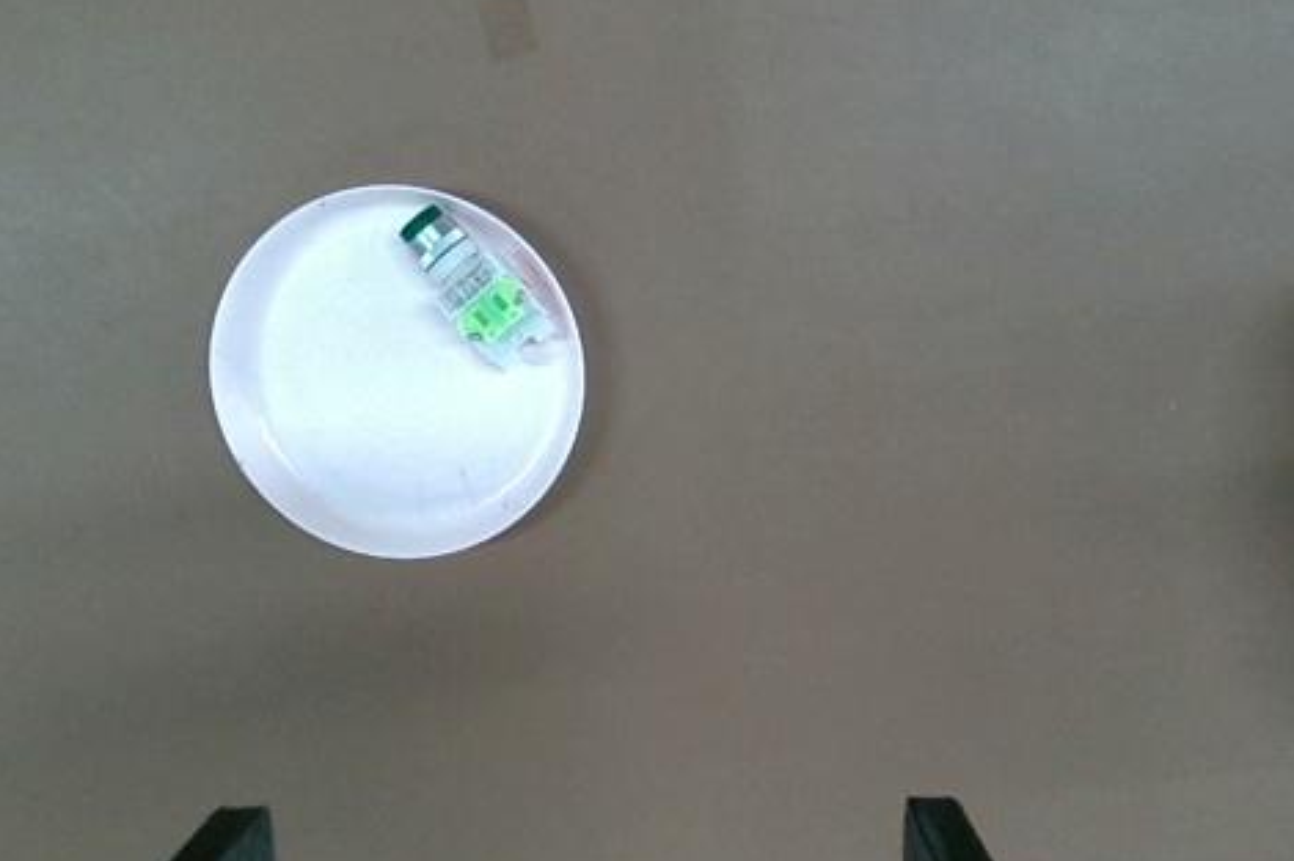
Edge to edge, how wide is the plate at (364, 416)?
0.187 metres

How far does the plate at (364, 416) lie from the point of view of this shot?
0.544 metres

